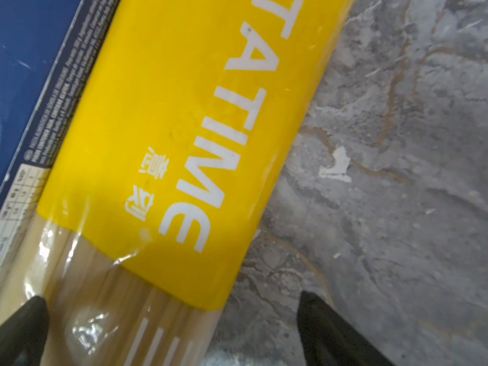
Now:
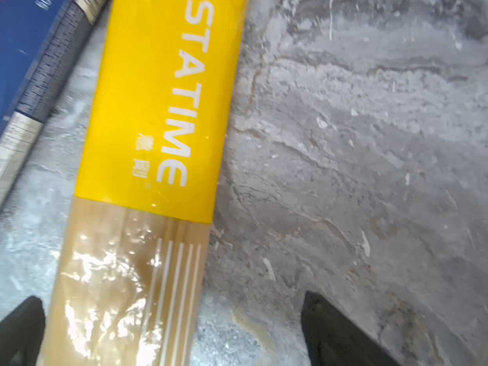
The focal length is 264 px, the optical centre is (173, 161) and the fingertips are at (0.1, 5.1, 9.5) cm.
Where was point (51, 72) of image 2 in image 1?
[71, 93]
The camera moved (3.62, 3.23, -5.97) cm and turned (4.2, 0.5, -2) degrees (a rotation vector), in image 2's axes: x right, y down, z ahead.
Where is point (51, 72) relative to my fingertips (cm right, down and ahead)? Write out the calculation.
In image 1: (71, 93)
Lens distortion: small, but non-square pixels can throw off triangulation
Depth by eye ≈ 15.9 cm
Right of the camera ≈ -7.3 cm
Down from the camera ≈ -4.9 cm
Offset = (right, down, depth) − fingertips = (-7.3, -4.9, 15.9) − (0.1, 5.1, 9.5) = (-7.4, -10.0, 6.4) cm
Between the fingers? no
